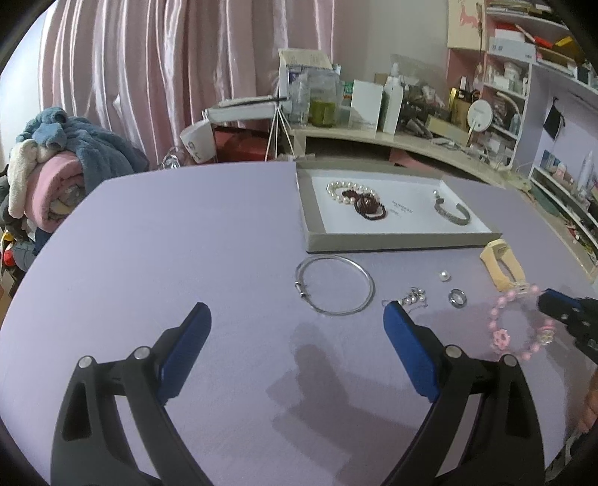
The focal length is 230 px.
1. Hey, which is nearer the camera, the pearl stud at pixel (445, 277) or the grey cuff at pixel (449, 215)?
pearl stud
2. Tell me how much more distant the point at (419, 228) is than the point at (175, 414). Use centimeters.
17.0
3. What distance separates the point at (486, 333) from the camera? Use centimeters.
15.8
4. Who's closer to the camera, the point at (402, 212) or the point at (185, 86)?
point at (402, 212)
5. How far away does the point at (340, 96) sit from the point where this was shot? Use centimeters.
68.9
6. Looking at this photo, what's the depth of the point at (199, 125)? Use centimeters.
53.7
